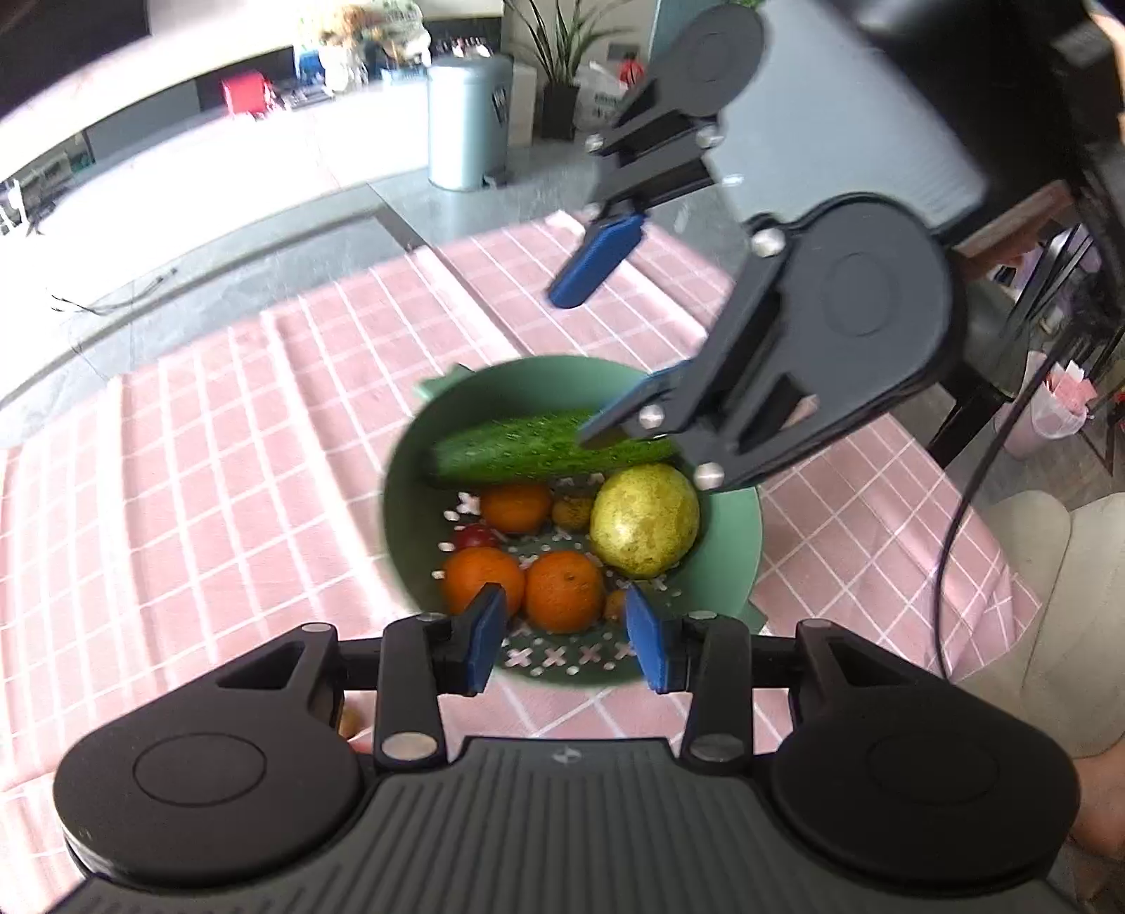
**Scanning upward from the bottom edge of the image, which of the potted plant or the yellow-green pear do you hit last?**
The potted plant.

**After turning the picture upside down, would the potted plant end up nearer the bottom edge than the small red fruit near <477, 536>?**
Yes.

**For a product photo, which of the grey pedal bin near <467, 122> or the yellow-green pear would fit in the smaller light tent?**
The yellow-green pear.

